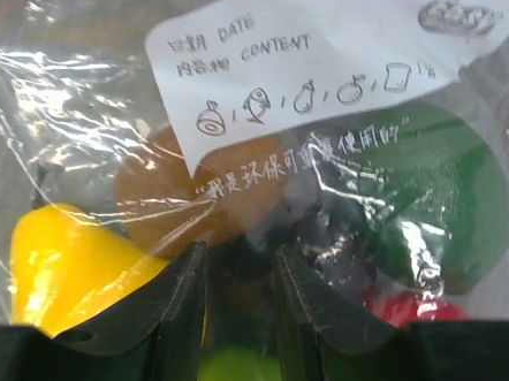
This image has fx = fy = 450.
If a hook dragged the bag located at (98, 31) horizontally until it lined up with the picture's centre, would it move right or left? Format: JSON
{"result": "right"}

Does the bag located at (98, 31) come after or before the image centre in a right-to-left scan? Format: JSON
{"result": "after"}

